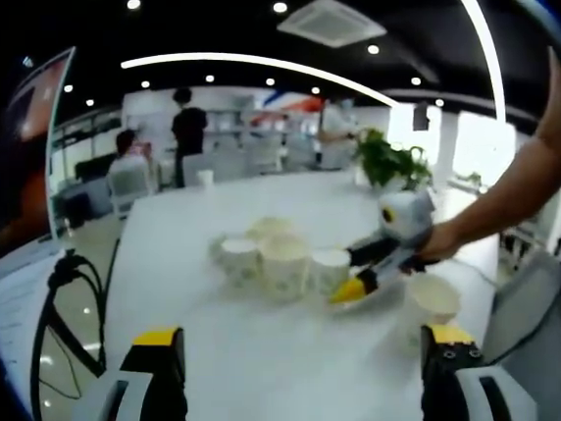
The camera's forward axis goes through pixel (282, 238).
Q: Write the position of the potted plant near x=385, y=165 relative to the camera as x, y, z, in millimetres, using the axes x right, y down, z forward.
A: (387, -325, 804)
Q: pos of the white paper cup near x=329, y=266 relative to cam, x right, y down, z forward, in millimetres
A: (41, 32, 256)
